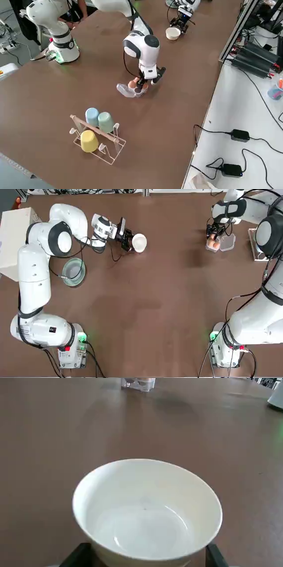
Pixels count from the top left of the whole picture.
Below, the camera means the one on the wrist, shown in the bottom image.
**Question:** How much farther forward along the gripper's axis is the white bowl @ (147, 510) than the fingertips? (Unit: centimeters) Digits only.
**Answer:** 4.4

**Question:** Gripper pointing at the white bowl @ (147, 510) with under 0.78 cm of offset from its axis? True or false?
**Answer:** false

